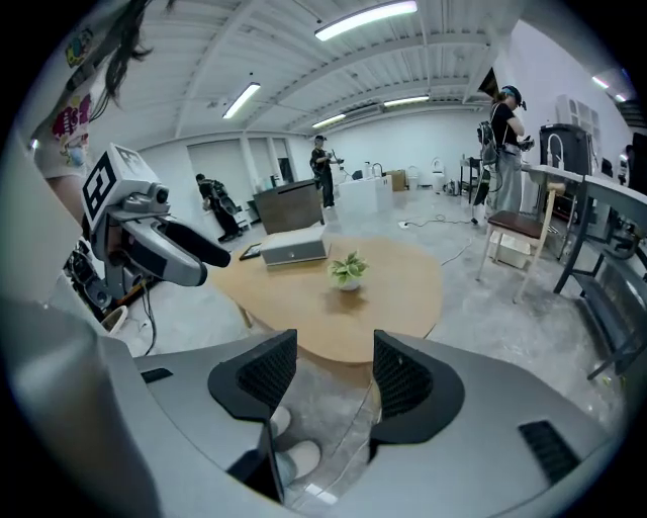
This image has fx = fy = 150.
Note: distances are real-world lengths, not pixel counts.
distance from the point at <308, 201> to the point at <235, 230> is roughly 225 centimeters
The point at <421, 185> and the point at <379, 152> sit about 179 centimeters from each other.
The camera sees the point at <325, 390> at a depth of 51 centimeters.
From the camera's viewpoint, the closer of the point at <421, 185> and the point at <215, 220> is the point at <215, 220>.
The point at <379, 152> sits 444 centimeters from the camera.
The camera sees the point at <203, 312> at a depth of 106 centimeters.
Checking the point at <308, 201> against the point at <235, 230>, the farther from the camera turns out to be the point at <235, 230>.
